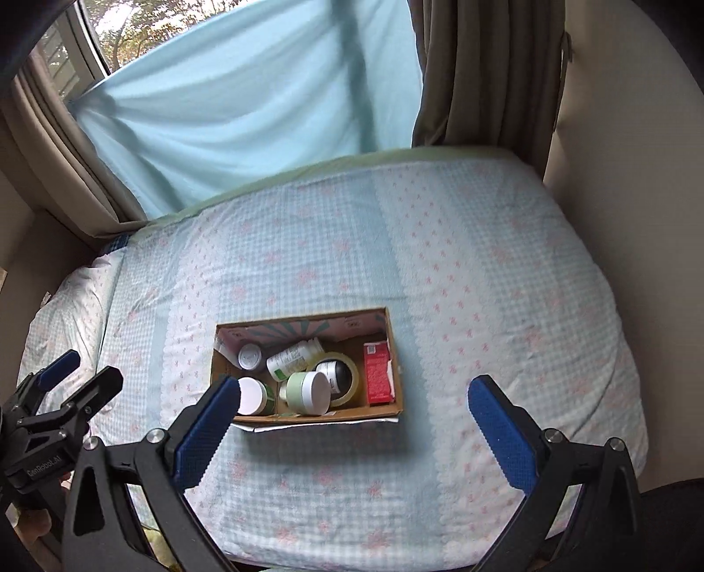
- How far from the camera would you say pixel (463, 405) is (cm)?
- 41.8 cm
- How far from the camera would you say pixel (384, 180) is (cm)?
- 67.7 cm
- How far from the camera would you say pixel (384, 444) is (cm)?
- 41.1 cm
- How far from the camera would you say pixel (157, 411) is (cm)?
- 49.2 cm
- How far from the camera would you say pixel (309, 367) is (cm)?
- 45.9 cm
